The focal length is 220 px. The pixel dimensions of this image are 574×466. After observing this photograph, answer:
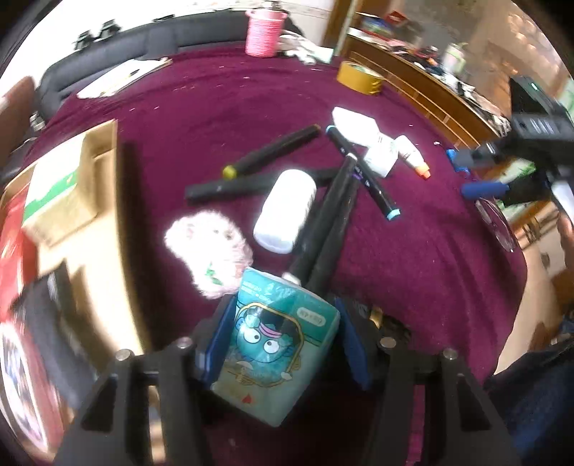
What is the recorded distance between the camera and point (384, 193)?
0.675 feet

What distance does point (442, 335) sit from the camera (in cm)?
15.2

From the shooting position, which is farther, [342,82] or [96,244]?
[342,82]

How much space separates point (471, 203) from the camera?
0.898 feet

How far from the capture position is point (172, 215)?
0.163 meters

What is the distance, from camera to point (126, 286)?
96 mm

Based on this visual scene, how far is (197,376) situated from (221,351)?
2.1 centimetres

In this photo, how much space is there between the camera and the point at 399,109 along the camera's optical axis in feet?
1.305

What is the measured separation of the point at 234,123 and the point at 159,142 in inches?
3.73

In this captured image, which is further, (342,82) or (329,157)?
(342,82)

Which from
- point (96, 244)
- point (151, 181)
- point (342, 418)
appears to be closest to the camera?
point (342, 418)

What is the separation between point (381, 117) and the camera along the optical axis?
1.110ft

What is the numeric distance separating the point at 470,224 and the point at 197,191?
355 mm

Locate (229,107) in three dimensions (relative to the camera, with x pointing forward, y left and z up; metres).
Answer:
(0.257, 0.078, 0.185)

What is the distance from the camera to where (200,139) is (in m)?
0.214

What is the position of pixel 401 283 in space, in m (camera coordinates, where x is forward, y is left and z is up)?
(0.172, -0.101, -0.037)

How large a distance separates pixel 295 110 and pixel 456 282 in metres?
0.309

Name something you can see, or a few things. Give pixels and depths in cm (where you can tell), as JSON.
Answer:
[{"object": "fuzzy pink pom-pom", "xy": [212, 247], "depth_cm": 15.6}, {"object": "teal tissue pack", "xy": [276, 344], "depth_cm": 9.4}, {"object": "white bottle", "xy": [287, 208], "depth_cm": 15.2}, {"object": "open cardboard box", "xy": [97, 172]}, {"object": "whole tabletop", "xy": [222, 108], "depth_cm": 25.5}]
